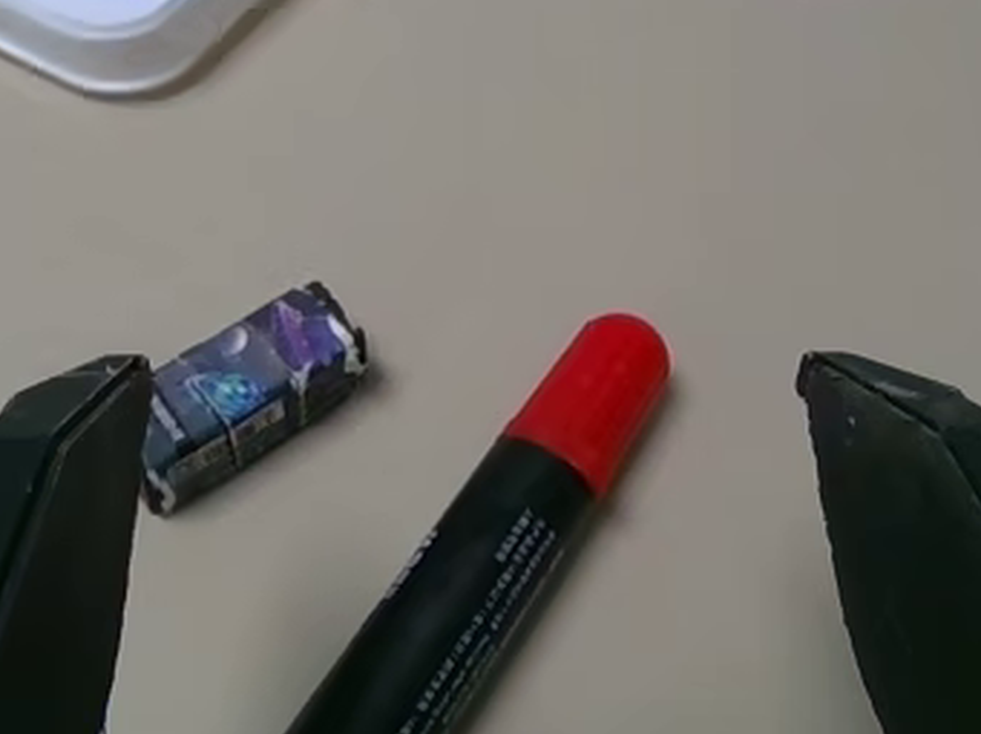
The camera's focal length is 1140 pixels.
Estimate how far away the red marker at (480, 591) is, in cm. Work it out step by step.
Real size: about 1.7 cm
Endpoints: (421, 548), (521, 621)
Size in the image = sqrt((521 - 421)^2 + (621 - 548)^2) = 124 px
Distance from the camera = focal length * real size / size in the image = 1140 * 1.7 / 124 = 15.6 cm
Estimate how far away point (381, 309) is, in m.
0.195
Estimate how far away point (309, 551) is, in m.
0.170
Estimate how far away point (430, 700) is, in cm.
14.6
